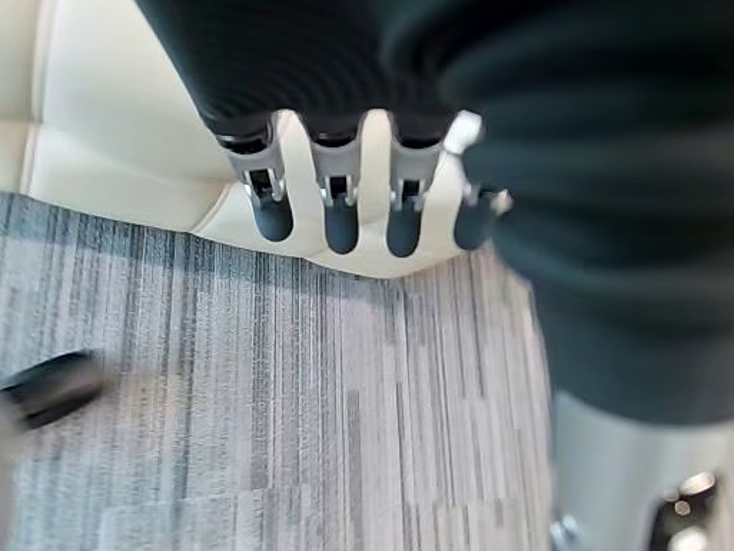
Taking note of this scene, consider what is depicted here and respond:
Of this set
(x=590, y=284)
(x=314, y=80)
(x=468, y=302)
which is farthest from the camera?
(x=468, y=302)

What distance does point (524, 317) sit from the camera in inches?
45.41

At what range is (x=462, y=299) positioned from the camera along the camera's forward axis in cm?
100.7

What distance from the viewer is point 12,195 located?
0.565 metres

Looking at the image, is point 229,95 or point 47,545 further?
point 47,545

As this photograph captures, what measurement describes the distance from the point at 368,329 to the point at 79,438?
1.469 feet

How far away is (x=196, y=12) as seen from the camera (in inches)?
2.66

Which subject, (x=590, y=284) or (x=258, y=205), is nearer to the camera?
(x=590, y=284)

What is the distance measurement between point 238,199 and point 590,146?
48.6cm

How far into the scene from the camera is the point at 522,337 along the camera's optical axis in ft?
3.701

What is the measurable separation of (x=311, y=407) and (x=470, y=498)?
42.5 cm

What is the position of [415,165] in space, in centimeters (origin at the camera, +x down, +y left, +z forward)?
(-3.1, -1.4, 12.8)

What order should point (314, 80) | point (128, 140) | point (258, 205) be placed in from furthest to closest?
point (128, 140)
point (258, 205)
point (314, 80)

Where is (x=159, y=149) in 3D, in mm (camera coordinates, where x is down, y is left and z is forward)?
(-105, 174, 412)

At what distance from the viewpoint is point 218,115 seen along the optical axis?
101mm

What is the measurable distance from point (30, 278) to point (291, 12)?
615 mm

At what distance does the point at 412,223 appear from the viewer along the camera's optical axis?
16.4cm

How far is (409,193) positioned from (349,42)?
0.080m

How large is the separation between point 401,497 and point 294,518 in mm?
214

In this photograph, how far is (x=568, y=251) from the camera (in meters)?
0.054

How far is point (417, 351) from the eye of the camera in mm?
883

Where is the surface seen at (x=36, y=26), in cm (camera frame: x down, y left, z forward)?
(-15.2, 20.1, 30.9)
